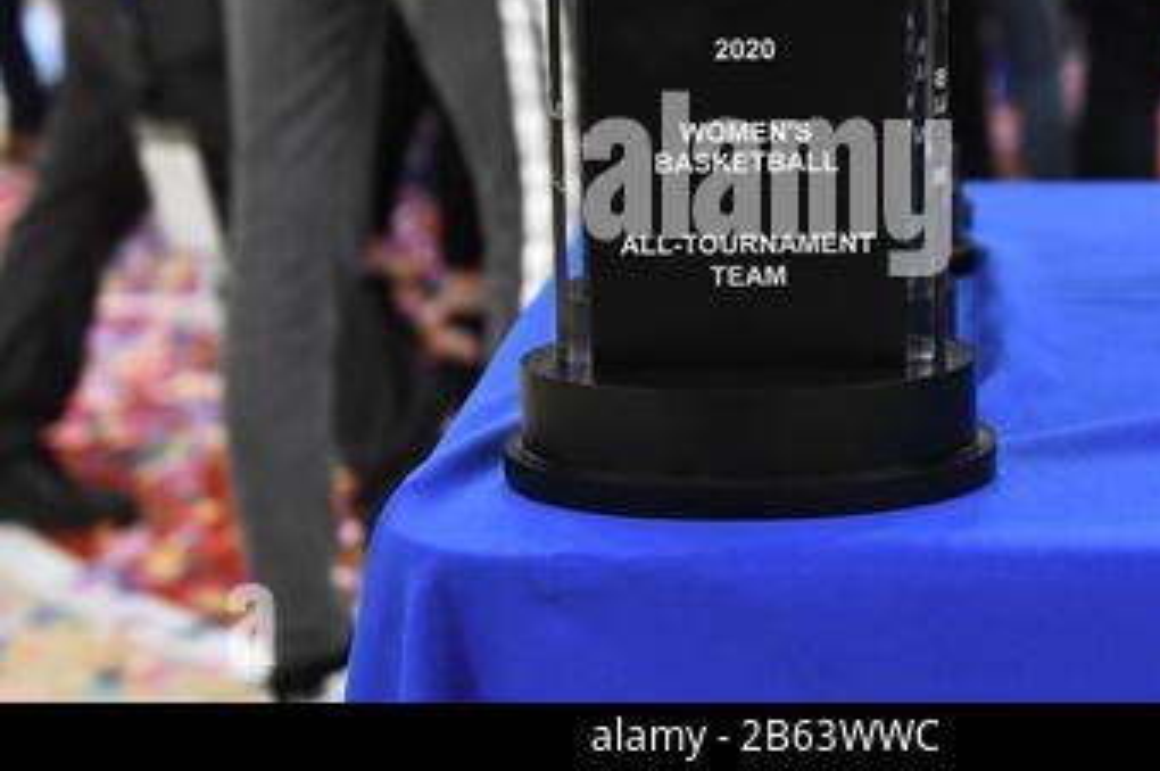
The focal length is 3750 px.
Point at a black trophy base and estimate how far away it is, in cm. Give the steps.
Position in the image: (748, 445)
Edge pixels: (506, 448), (994, 441)
Apparent size = √((994 − 506)² + (448 − 441)²) = 488 px
True size ≈ 15.5 cm
Depth = focal length × true size / apparent size = 3750 × 15.5 / 488 = 119.1 cm
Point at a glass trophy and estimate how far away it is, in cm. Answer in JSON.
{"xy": [752, 134], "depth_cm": 119.1}
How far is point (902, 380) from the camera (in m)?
1.202
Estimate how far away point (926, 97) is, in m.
1.203
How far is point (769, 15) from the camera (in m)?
1.188
